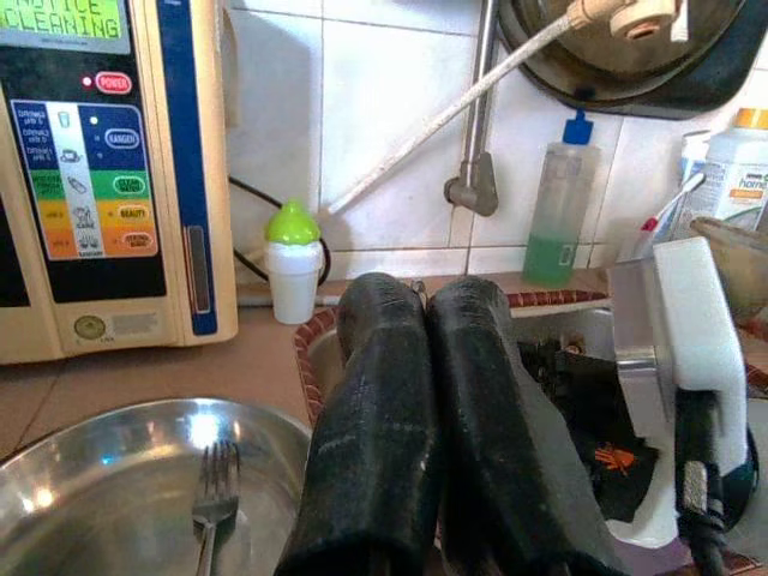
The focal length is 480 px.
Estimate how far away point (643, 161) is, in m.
0.65
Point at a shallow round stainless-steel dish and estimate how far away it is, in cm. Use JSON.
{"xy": [108, 480], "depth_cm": 25.8}
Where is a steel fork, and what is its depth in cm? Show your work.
Position in the image: (216, 485)
Edge pixels: (193, 507), (238, 507)
Size in the image = 238 - 193 = 45 px
Actual size ≈ 2.4 cm
Depth = focal length · actual size / size in the image = 480 · 2.4 / 45 = 25.6 cm
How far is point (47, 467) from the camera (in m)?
0.24
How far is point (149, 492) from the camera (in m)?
0.26
